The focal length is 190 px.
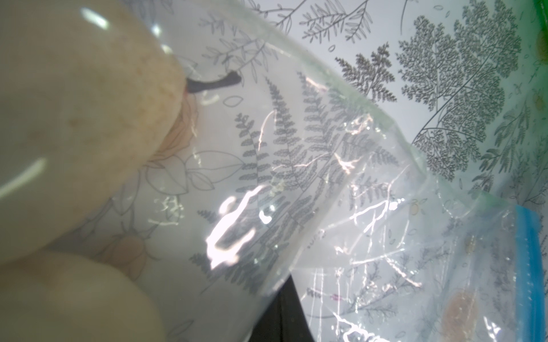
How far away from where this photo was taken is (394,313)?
0.12 metres

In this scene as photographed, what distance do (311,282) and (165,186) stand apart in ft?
0.28

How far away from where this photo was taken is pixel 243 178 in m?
0.09

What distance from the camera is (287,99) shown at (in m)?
0.10

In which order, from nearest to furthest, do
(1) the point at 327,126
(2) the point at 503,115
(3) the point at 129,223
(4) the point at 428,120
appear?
(3) the point at 129,223 < (1) the point at 327,126 < (4) the point at 428,120 < (2) the point at 503,115

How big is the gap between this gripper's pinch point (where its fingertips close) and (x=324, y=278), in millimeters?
29

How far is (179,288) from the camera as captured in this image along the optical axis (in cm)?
8.4

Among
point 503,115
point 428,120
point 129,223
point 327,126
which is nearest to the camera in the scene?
point 129,223

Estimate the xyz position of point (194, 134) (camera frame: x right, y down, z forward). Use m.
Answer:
(-0.037, -0.014, 0.085)

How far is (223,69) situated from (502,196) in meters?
0.23

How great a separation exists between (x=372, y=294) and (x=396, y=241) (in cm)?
3.4

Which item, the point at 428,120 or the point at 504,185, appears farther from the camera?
the point at 504,185

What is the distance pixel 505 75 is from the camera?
0.16 m

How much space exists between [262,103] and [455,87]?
0.480 ft

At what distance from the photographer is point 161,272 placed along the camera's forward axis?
0.08m

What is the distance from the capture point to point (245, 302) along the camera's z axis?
9.3cm

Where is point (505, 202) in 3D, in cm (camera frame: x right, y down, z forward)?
(19.0, 2.5, 16.0)

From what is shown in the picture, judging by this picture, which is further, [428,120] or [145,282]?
[428,120]

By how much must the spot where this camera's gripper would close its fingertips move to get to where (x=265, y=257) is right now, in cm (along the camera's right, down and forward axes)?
(-0.6, -1.0, 0.1)

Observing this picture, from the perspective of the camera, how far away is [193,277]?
0.09 m

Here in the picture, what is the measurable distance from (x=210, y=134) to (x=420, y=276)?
0.16 meters

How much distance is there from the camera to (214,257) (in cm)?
8.8

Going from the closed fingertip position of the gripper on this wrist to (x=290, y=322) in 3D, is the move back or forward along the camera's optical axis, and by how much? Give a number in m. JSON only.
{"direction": "back", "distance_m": 0.031}

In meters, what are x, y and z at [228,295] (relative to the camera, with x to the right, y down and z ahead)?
(-0.023, 0.056, 0.091)

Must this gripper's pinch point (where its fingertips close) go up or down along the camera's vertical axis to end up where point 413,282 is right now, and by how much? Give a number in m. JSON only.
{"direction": "down", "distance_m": 0.020}

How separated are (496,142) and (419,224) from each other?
0.10 meters

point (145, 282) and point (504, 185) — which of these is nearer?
point (145, 282)
